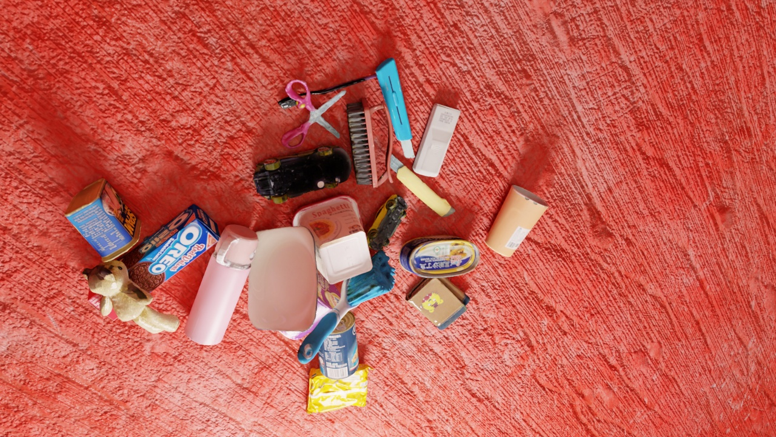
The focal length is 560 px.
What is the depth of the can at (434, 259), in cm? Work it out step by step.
Edge pixels: (399, 258), (479, 257)
Actual size across the line of sight ≈ 15.0 cm
Size in the image = √((479 - 399)² + (258 - 257)²) = 80 px
Distance from the camera = focal length × actual size / size in the image = 560 × 15.0 / 80 = 105.0 cm
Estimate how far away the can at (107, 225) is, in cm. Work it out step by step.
Edge pixels: (79, 191), (128, 250)
Actual size across the line of sight ≈ 10.8 cm
Size in the image = √((128 - 79)² + (250 - 191)²) = 77 px
Distance from the camera = focal length × actual size / size in the image = 560 × 10.8 / 77 = 78.5 cm
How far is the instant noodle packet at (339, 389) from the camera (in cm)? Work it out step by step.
Edge pixels: (308, 388), (367, 388)
Actual size across the line of sight ≈ 11.5 cm
Size in the image = 367 - 308 = 59 px
Distance from the camera = focal length × actual size / size in the image = 560 × 11.5 / 59 = 109.2 cm
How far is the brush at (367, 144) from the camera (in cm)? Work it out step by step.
Edge pixels: (363, 102), (373, 187)
Actual size across the line of sight ≈ 13.9 cm
Size in the image = √((373 - 363)² + (187 - 102)²) = 86 px
Distance from the camera = focal length × actual size / size in the image = 560 × 13.9 / 86 = 90.5 cm
